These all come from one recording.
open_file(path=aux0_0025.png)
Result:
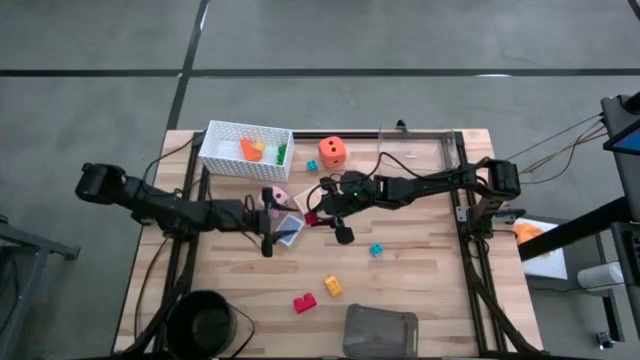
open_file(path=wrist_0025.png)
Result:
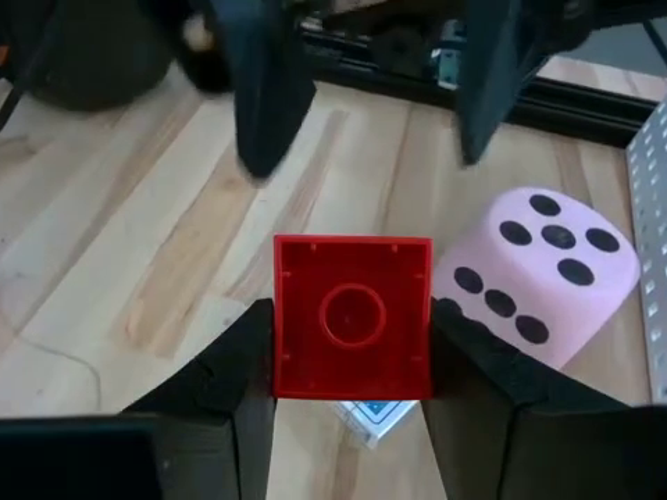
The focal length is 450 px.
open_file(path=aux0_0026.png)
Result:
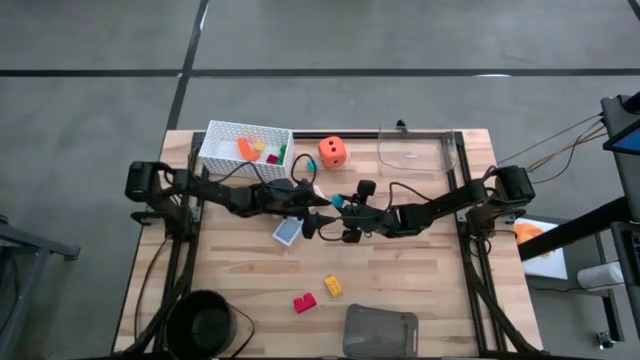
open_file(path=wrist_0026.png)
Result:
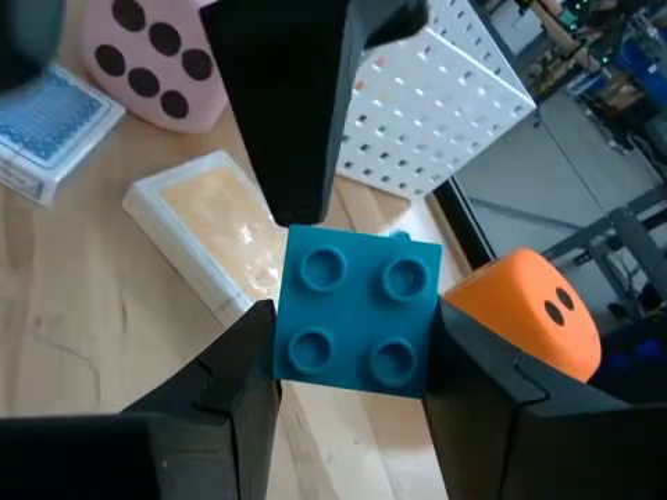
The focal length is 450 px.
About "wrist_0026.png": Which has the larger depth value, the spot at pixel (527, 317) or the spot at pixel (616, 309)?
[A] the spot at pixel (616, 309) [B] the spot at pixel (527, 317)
[A] the spot at pixel (616, 309)
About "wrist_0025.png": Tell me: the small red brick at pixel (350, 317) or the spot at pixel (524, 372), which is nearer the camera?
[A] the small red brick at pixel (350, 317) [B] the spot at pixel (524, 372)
[B] the spot at pixel (524, 372)
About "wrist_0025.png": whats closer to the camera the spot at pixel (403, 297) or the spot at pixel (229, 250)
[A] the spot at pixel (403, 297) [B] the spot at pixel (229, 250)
[A] the spot at pixel (403, 297)
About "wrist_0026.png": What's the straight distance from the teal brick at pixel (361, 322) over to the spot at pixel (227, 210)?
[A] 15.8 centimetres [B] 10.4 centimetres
[A] 15.8 centimetres
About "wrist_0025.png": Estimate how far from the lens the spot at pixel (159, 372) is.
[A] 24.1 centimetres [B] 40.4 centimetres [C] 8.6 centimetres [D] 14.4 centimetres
[A] 24.1 centimetres
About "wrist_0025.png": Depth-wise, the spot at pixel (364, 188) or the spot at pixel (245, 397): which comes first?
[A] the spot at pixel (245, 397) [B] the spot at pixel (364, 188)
[A] the spot at pixel (245, 397)
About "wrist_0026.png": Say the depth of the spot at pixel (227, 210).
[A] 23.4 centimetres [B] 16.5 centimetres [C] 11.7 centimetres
[A] 23.4 centimetres
